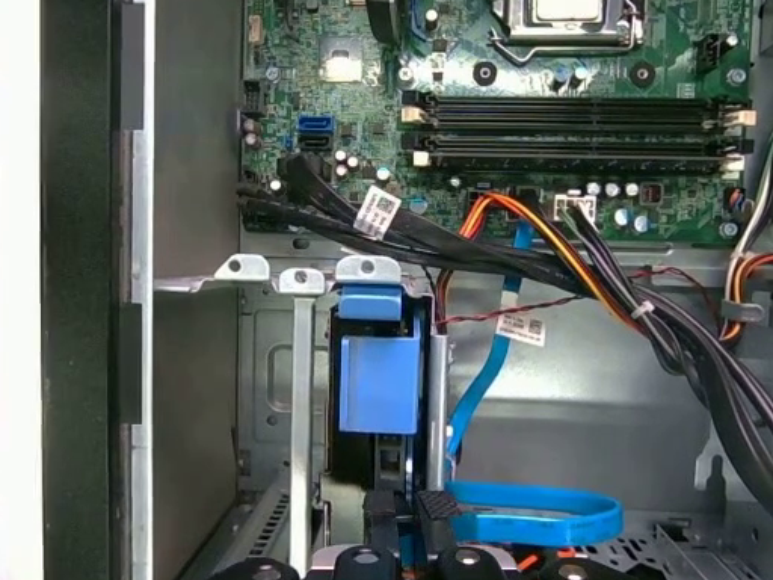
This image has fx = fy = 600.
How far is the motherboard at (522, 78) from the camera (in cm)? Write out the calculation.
Actual size ≈ 24.5 cm
Edge pixels: (244, 76), (749, 81)
Size in pixels = sqrt((749 - 244)^2 + (81 - 76)^2) = 505 px
Distance from the camera = focal length * actual size / size in pixels = 600 * 24.5 / 505 = 29.1 cm
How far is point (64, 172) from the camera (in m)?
0.15
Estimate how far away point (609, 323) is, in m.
0.31
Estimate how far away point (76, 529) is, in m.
0.15
